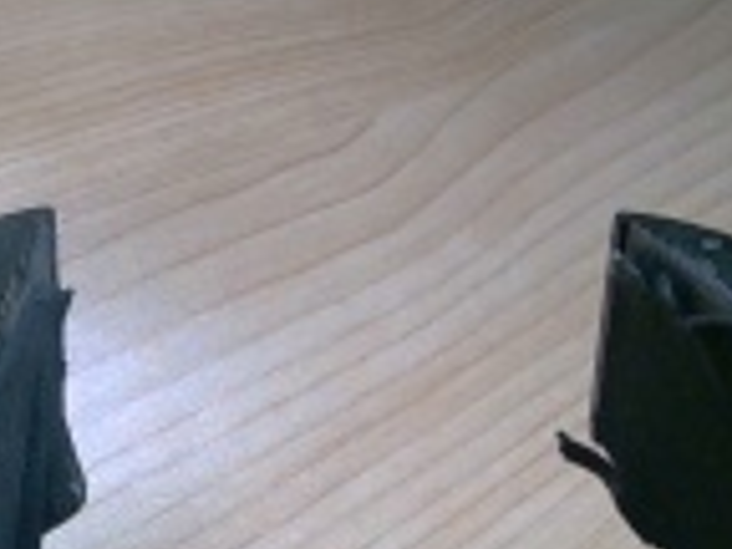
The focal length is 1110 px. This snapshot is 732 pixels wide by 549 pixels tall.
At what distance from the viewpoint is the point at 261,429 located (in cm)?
18.1

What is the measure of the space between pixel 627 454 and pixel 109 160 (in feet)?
0.381

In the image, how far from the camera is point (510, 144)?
0.769ft

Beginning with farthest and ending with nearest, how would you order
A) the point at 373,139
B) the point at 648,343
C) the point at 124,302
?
the point at 373,139 > the point at 124,302 > the point at 648,343

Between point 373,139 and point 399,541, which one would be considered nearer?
point 399,541

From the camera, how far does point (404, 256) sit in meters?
0.210

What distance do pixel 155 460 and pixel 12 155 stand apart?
57mm

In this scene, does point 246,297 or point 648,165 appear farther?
point 648,165

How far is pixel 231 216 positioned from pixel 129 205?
19 millimetres

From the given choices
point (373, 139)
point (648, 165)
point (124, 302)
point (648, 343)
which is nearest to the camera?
point (648, 343)

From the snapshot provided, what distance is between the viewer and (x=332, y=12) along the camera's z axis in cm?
22.9

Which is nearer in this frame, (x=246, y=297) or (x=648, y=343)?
(x=648, y=343)

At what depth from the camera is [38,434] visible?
91mm

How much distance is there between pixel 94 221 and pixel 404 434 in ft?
0.212

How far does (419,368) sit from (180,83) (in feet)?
0.224

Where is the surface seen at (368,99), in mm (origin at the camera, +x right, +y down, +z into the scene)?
(0, -35, 222)

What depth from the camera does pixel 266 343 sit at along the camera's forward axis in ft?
0.617

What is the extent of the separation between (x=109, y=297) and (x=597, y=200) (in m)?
0.110

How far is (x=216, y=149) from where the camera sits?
0.200m

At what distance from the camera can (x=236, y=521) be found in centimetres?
17.2

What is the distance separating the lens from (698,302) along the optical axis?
0.305ft

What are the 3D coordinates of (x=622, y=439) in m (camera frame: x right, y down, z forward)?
(0.023, 0.015, 0.103)

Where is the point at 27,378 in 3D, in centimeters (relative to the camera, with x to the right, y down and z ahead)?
(-2.8, 0.9, 8.8)
